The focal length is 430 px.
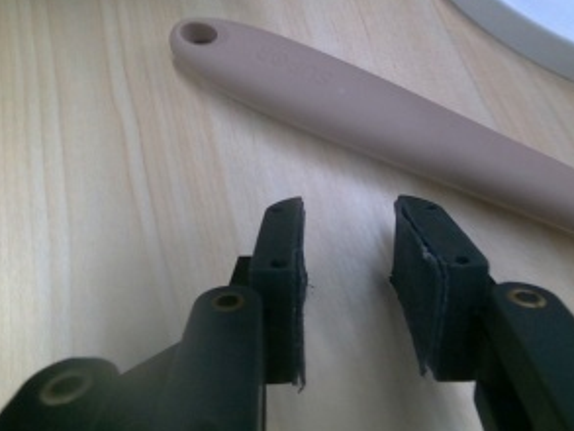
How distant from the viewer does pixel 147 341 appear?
0.373 ft

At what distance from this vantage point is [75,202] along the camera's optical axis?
0.13 metres

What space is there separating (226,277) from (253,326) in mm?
54

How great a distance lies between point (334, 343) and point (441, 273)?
0.160 feet

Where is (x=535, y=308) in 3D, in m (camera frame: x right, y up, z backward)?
(0.036, -0.013, -0.059)

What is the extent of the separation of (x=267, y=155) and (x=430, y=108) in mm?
48

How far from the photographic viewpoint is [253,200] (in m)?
0.12

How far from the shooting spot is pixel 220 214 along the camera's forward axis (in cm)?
12.3

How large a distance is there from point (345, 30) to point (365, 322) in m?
0.09

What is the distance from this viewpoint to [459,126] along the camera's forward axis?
0.367 ft

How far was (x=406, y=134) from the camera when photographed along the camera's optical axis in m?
0.11

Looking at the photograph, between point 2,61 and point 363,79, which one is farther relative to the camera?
point 2,61

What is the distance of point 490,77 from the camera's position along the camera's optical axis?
0.418ft

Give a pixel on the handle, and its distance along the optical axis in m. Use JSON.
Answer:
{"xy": [408, 124], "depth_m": 0.112}

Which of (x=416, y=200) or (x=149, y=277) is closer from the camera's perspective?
(x=416, y=200)

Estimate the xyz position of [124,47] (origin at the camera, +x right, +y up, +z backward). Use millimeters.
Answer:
(-55, 57, -146)

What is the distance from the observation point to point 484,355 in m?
0.07

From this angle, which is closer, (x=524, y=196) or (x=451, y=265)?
(x=451, y=265)
